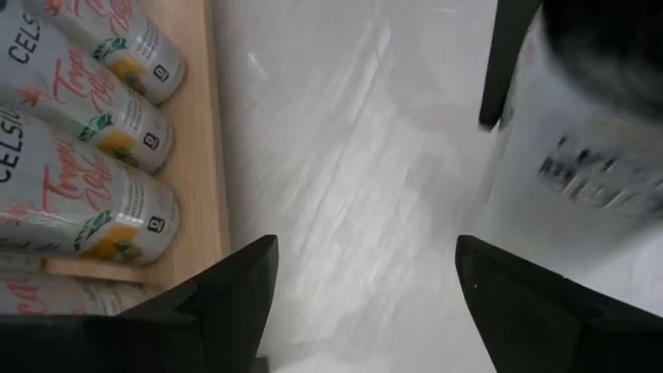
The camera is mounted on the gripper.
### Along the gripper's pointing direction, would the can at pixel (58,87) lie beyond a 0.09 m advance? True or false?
False

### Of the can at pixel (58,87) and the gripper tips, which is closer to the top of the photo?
The can at pixel (58,87)

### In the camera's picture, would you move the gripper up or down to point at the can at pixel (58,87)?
Up

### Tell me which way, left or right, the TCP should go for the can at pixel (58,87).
Left

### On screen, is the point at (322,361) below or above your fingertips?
Below

